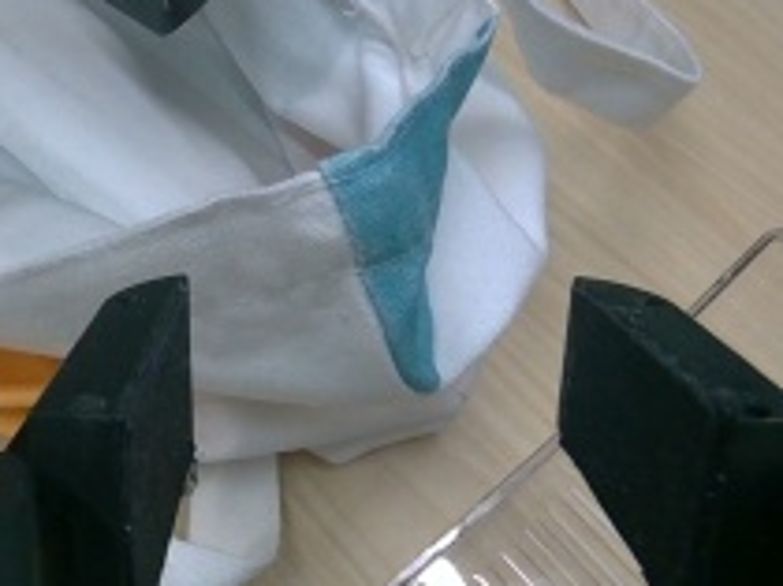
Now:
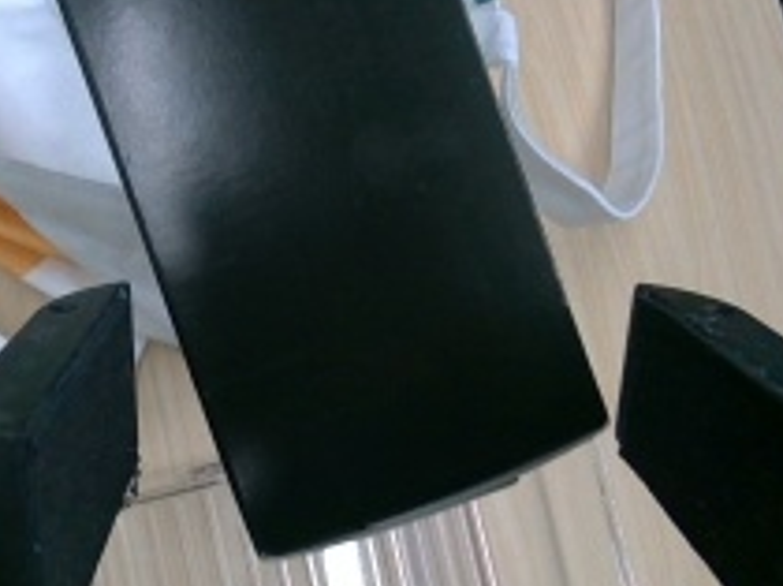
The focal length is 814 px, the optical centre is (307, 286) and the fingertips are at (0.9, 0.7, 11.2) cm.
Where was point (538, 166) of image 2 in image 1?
[582, 49]
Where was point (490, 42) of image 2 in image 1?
out of view
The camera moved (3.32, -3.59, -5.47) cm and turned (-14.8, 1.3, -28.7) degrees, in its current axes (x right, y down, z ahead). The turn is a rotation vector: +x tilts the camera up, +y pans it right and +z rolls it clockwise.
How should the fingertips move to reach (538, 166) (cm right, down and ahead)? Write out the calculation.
Same point in image 1: (582, 49)
Lens distortion: small
Without the rotation = (582, 49) rotated by (14.8, -1.3, 28.7) degrees = (726, -10)
Disparity in x = 726 − 538 = 188 px
Pixels from centre = 726 − 307 = 419 px
Depth = (focal length × move right − pixels from centre × move ahead) ÷ disparity = (814 × 3.32 − 419 × (-5.47)) ÷ 188 = (2702.48 − (-2291.93)) ÷ 188 = 4994.41 ÷ 188 = 26.6 cm
Right of the camera = (x − centre x) × depth ÷ focal length = (538 − 307) × 26.6 ÷ 814 = 7.5 cm
Down from the camera = (y − centre y) × depth ÷ focal length = (166 − 286) × 26.6 ÷ 814 = -3.9 cm
From the fingertips = (right, down, depth) − fingertips = (7.5, -3.9, 26.6) − (0.9, 0.7, 11.2) = (6.6, -4.6, 15.4) cm
Is that point where the fingertips would close? no
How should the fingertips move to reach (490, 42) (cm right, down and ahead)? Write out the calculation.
Same point in image 1: out of view, so can't triangulate
Estimated depth ≈ 24.5 cm
Right of the camera = (x − centre x) × depth ÷ focal length = (490 − 307) × 24.5 ÷ 814 = 5.5 cm
Down from the camera = (y − centre y) × depth ÷ focal length = (42 − 286) × 24.5 ÷ 814 = -7.3 cm
From the fingertips = (right, down, depth) − fingertips = (5.5, -7.3, 24.5) − (0.9, 0.7, 11.2) = (4.6, -8.0, 13.3) cm
Is that point where the fingertips would close? no
